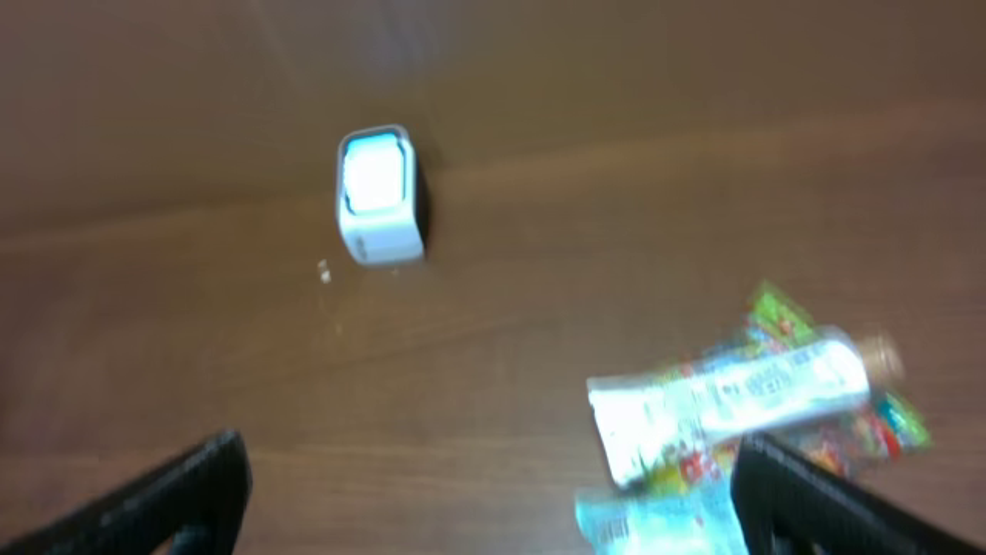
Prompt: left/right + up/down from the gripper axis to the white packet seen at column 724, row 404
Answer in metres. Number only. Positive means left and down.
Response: (-0.169, 0.163)

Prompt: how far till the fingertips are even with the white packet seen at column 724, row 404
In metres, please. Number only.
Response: 0.218

